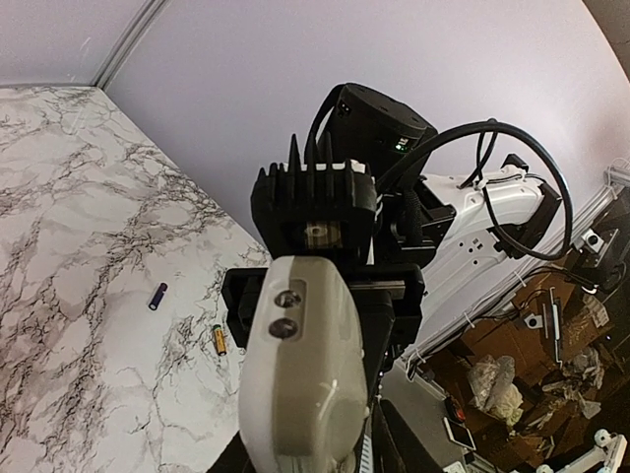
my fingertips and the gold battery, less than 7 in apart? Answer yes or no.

No

